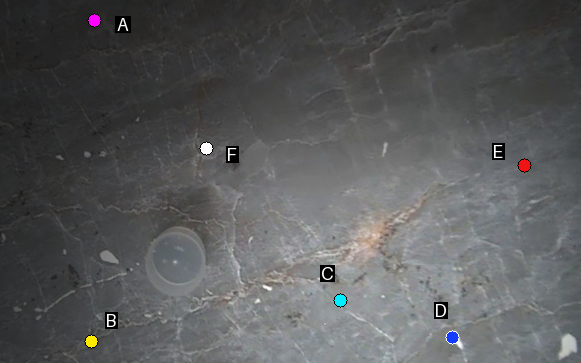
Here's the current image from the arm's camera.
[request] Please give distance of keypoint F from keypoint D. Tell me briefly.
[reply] roughly 13.7 centimetres
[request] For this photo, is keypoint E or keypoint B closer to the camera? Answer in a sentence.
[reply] It's keypoint B.
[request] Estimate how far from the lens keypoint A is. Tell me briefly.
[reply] Looks like 19.3 centimetres.
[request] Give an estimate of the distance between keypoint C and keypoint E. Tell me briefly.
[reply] roughly 9.8 centimetres
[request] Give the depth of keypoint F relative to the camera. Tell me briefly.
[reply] Approximately 20.2 centimetres.
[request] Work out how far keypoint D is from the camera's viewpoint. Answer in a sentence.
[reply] Keypoint D sits about 22.1 centimetres away.
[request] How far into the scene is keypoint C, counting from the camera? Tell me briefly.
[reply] Close to 21.2 centimetres.
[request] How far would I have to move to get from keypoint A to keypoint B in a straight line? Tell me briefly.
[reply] ~14.2 centimetres
